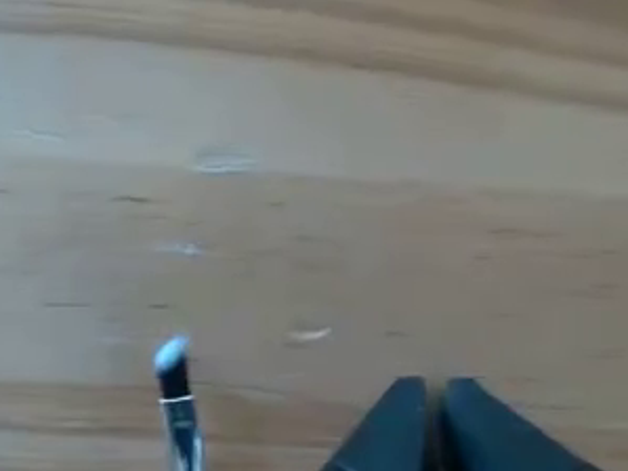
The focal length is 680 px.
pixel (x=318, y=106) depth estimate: 8.9 cm.
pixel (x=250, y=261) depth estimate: 9.3 cm.
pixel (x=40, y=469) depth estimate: 10.2 cm.
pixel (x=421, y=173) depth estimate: 9.0 cm.
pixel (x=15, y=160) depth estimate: 9.3 cm.
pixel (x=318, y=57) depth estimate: 8.8 cm.
